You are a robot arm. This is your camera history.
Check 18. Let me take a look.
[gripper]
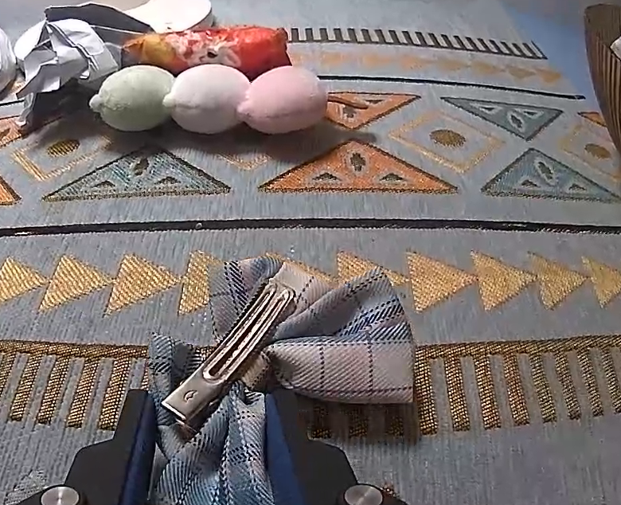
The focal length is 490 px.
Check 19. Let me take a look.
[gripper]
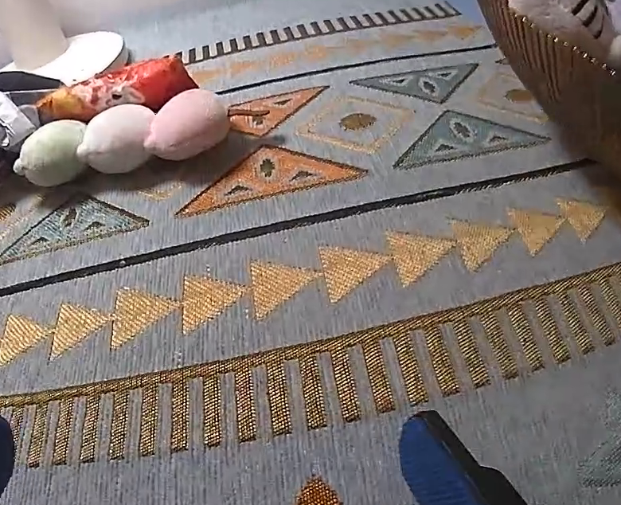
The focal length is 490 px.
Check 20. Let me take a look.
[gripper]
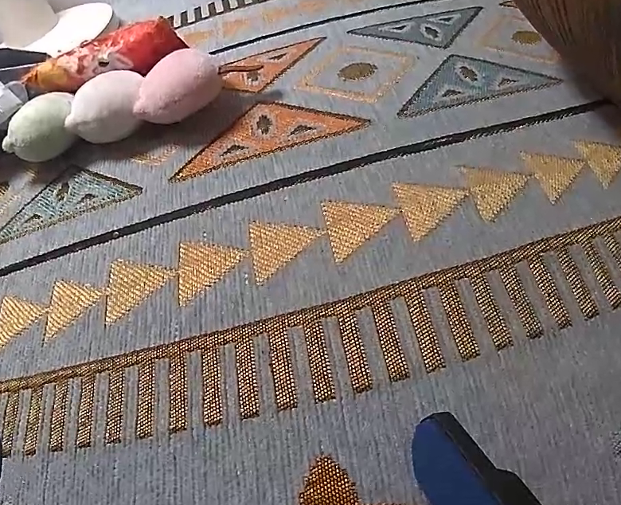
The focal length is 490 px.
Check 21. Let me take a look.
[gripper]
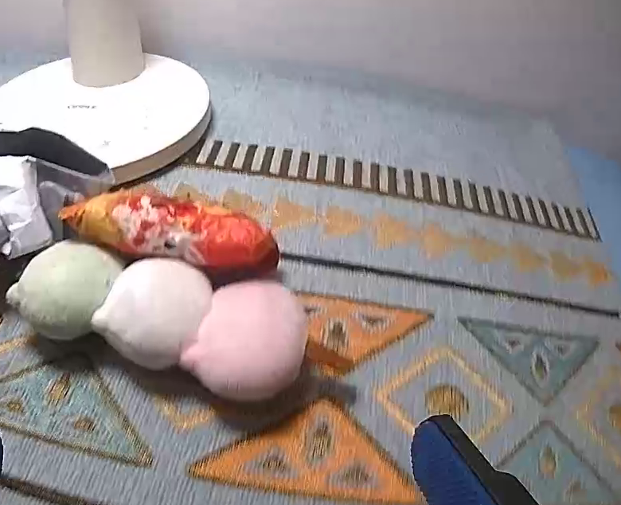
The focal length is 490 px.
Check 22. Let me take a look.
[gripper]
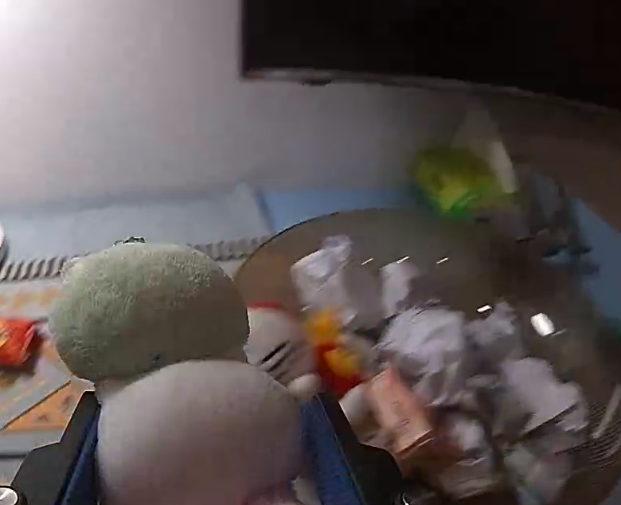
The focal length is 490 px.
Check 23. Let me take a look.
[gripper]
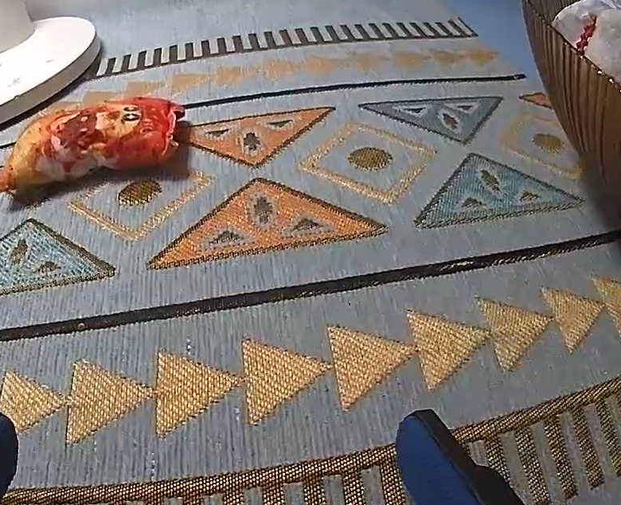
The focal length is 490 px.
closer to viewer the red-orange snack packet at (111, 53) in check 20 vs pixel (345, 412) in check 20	Pixel (345, 412) in check 20
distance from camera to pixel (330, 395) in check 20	128 millimetres
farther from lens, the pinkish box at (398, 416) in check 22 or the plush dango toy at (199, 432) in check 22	The pinkish box
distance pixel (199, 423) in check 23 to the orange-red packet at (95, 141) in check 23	127 millimetres
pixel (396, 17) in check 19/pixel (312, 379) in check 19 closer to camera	Pixel (312, 379) in check 19
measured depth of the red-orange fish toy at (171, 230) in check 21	178 millimetres
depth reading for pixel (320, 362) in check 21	191 millimetres
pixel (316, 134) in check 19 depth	240 millimetres
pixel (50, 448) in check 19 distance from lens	136 millimetres
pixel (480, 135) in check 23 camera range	225 millimetres
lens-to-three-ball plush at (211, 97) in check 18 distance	211 millimetres
